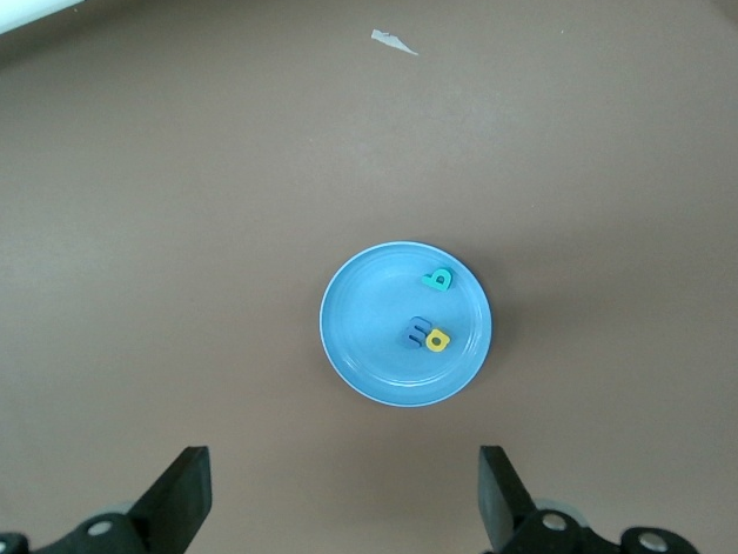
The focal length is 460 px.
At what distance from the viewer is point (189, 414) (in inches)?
24.24

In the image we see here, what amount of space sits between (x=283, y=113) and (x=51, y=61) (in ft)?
0.974

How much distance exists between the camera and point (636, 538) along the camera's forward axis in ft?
0.314

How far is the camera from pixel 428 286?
527 millimetres

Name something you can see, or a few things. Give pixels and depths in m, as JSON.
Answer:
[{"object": "blue plate", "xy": [373, 336], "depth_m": 0.548}]

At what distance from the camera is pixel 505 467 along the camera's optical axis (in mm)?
131

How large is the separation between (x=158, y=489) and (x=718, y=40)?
0.588 metres

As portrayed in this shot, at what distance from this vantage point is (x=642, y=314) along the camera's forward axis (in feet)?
1.641

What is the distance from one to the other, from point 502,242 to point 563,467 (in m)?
0.287

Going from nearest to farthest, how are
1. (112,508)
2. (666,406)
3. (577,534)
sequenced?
(577,534), (666,406), (112,508)

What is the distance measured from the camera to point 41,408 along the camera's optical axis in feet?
2.142

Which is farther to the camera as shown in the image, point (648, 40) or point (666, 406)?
point (666, 406)

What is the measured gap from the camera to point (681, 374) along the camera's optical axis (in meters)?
0.505

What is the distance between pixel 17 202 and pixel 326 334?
0.445m

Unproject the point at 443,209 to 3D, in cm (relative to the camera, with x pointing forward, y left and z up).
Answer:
(51.3, -8.4, 7.5)

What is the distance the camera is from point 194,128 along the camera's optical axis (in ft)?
1.773

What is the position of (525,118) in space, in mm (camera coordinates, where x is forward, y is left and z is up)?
(482, -167, 169)
